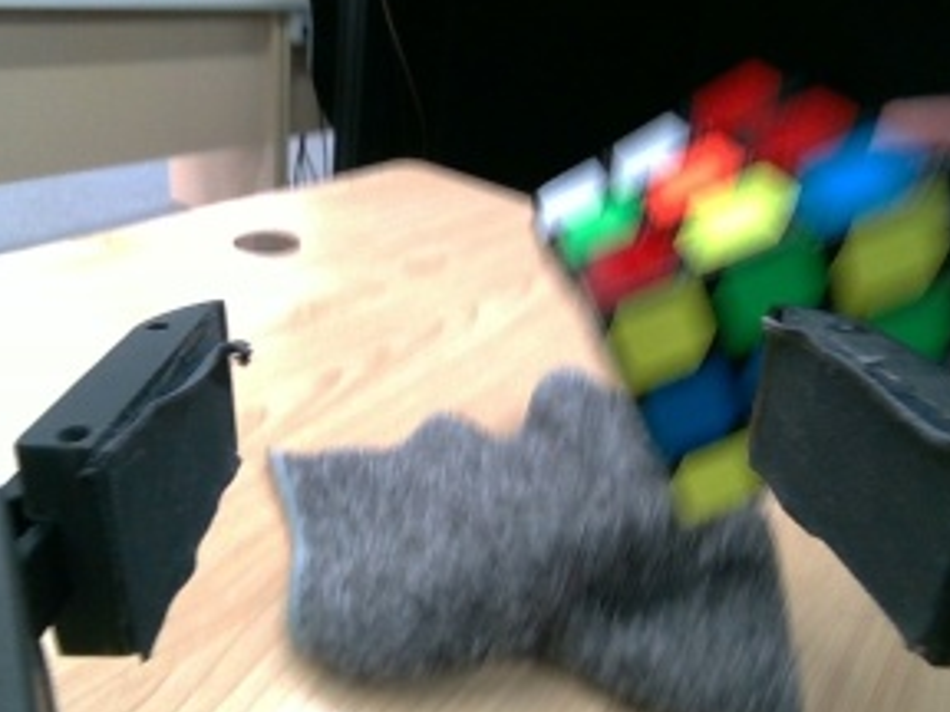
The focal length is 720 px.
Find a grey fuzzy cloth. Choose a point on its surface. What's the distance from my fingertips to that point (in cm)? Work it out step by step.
Where the fingertips would meet: at (485, 345), depth ~ 11.2 cm
Grey fuzzy cloth: at (486, 548), depth ~ 21.9 cm
Forward = object depth - fingertip depth = 21.9 - 11.2 = 10.7 cm
Right of the fingertips ~ 1.0 cm
Down from the fingertips ~ 6.4 cm
Straight-line distance = sqrt(forward**2 + right**2 + down**2) = sqrt(10.7**2 + 1.0**2 + 6.4**2) = 12.5 cm
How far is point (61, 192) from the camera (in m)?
1.830
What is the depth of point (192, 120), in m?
1.747
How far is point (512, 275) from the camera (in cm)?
50.4
